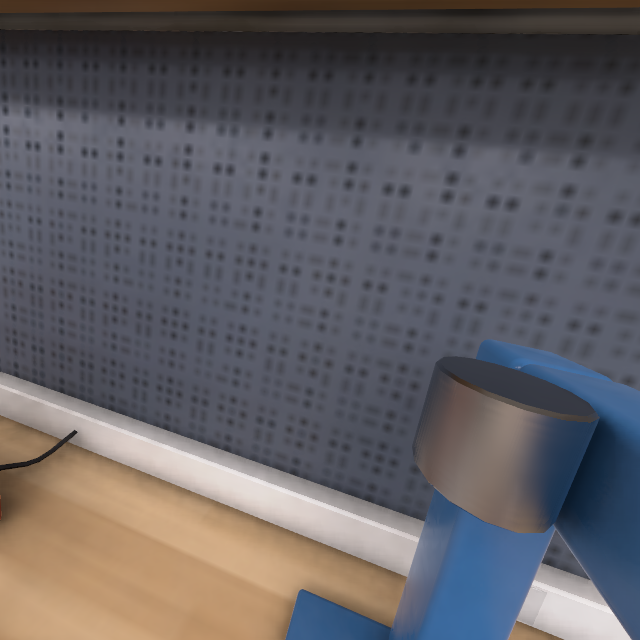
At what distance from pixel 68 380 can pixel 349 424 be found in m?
0.56

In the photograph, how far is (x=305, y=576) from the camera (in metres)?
0.37

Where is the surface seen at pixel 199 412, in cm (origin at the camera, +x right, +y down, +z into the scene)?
(-21.1, 16.2, 46.9)

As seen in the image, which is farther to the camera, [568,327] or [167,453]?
[167,453]

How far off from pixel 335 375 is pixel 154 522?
34.8 centimetres

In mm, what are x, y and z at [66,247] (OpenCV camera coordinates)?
(-457, -131, 483)

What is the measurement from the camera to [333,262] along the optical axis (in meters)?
0.38

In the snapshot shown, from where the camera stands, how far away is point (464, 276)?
34.1 cm

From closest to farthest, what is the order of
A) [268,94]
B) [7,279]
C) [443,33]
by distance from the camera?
[443,33]
[268,94]
[7,279]

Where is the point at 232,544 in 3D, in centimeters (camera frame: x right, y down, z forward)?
(-12.7, 32.7, 39.0)

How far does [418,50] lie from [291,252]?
0.28 meters

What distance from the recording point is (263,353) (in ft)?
1.39

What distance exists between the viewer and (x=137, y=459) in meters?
0.47

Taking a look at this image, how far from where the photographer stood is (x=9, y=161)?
1.586ft

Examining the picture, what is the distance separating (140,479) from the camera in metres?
0.47

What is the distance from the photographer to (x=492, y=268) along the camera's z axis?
1.090 ft

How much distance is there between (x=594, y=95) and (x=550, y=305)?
22.6cm

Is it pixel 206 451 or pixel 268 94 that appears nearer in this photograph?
pixel 268 94

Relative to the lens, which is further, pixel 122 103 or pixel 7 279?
pixel 7 279

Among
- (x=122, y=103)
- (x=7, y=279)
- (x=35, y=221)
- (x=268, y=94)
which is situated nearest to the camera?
(x=268, y=94)

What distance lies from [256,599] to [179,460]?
0.23 meters

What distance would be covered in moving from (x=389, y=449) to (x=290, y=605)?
224 millimetres

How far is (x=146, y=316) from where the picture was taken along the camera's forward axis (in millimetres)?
465
